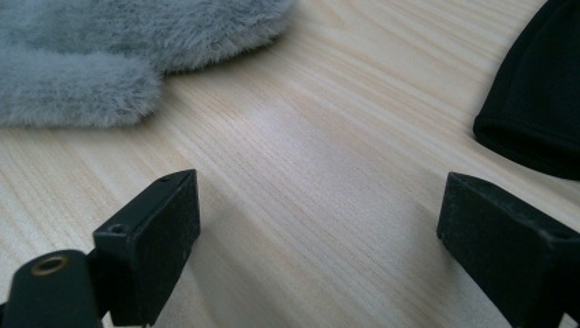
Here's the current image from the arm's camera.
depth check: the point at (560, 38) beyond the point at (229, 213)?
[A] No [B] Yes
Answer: [B] Yes
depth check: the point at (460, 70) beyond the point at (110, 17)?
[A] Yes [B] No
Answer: [A] Yes
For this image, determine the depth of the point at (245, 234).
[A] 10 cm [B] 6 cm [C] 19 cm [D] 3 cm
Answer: [A] 10 cm
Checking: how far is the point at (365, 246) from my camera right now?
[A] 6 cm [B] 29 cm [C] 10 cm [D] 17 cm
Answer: [C] 10 cm
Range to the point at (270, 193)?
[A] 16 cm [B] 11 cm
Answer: [B] 11 cm
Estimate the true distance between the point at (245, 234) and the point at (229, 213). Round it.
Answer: 1 cm.
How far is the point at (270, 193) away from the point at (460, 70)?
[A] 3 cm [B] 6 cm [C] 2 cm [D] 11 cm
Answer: [D] 11 cm
